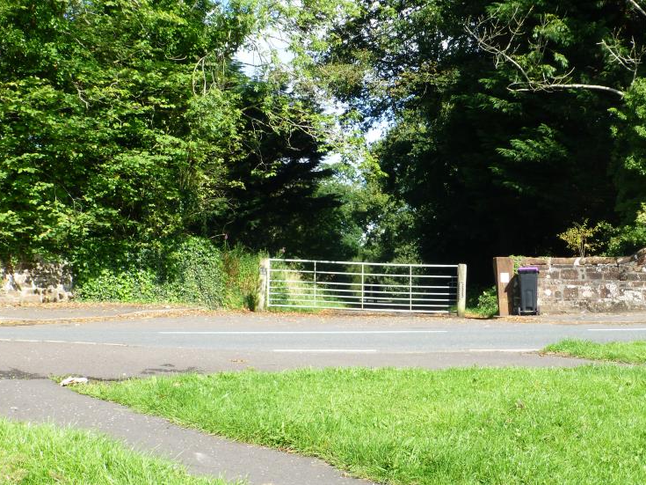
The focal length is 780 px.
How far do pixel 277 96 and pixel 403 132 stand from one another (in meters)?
11.2

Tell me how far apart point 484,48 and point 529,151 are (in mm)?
3538

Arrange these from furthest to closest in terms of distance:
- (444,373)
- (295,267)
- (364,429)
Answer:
(295,267) → (444,373) → (364,429)

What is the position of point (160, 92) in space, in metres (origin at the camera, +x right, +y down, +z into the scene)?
(-4.51, -4.15, 22.07)

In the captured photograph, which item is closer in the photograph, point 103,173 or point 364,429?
point 364,429

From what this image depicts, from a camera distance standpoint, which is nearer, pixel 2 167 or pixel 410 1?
pixel 2 167

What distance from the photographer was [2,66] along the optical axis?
20662mm

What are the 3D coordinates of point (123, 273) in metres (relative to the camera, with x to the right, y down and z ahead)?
(-5.28, 0.82, 21.10)

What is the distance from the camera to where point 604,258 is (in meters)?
18.6

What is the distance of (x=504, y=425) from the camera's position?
5990mm

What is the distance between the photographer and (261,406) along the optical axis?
22.1 ft

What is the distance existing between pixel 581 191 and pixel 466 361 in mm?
16812

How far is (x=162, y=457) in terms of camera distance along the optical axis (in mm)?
5530

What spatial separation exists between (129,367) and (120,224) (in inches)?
502

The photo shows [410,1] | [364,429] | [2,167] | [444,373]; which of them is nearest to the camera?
[364,429]

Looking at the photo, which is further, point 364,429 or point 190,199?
point 190,199

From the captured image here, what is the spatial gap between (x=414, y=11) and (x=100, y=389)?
2524 centimetres

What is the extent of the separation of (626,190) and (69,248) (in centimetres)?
1522

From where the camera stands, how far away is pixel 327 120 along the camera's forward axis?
21.9 m

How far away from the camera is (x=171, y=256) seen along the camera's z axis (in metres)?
21.3

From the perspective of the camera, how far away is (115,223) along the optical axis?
2172 cm

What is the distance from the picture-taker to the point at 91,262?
20.8 m

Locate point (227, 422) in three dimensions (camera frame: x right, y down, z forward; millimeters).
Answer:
(-769, 1451, 6365)
